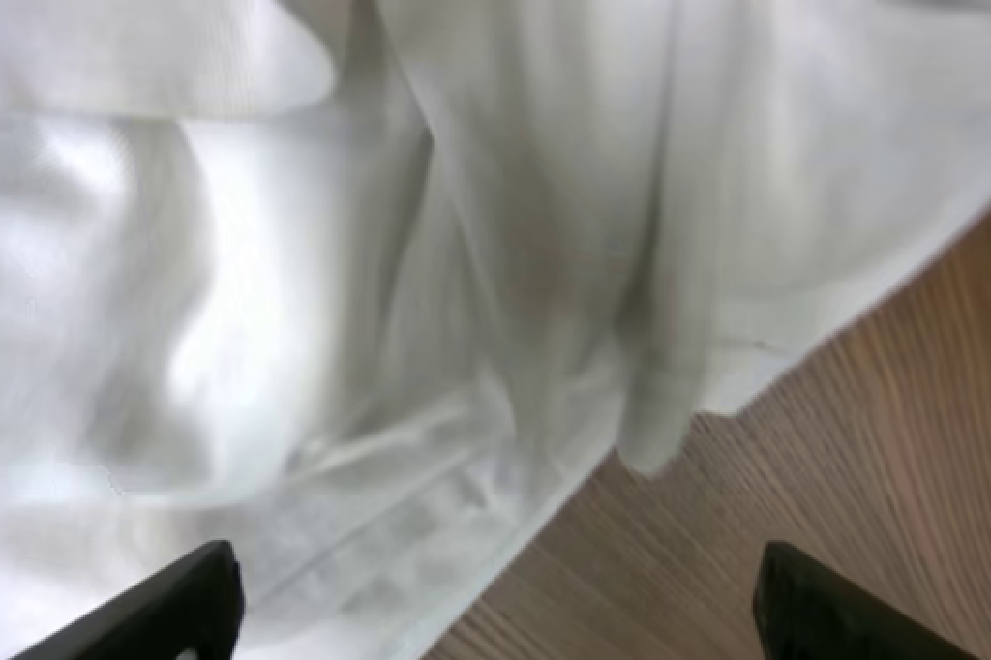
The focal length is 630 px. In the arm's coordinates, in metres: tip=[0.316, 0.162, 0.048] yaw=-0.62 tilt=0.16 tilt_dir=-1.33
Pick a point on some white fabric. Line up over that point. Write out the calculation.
White fabric: pixel (556, 239)
Where the gripper would land: (469, 353)
Error right in the image ≈ 0.019 m
Error up in the image ≈ 0.027 m
Image right, in the arm's axes = (cos(yaw), sin(yaw)) = (cos(-0.62), sin(-0.62)) = (0.814, -0.581)
Image up, in the arm's axes = (-sin(yaw), cos(yaw)) = (0.581, 0.814)
Move = error right * image right + error up * image up = 0.019 * (0.814, -0.581) + 0.027 * (0.581, 0.814) = (0.031, 0.011) m
Target = tip + move = (0.316, 0.162) + (0.031, 0.011) = (0.347, 0.173) m
Length of the move = sqrt(0.031^2 + 0.011^2) = 0.033 m
Lined up before moving (within 0.02 m)? 0.033 >= 0.02, so no
